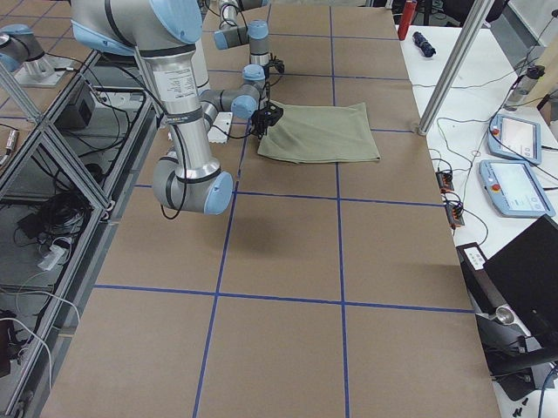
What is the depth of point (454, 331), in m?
0.954
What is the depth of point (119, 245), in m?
1.118
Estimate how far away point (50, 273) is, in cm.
182.0
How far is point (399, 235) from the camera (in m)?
1.147
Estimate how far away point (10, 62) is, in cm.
148.8
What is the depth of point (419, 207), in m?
1.213
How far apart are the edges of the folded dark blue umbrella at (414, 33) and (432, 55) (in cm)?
24.4
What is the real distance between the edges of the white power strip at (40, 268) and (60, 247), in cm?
16.4
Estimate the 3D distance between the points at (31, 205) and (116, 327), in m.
1.626
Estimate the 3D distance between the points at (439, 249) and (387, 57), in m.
1.201
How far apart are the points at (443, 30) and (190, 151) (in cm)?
221.2
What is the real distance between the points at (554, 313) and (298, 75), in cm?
143.2
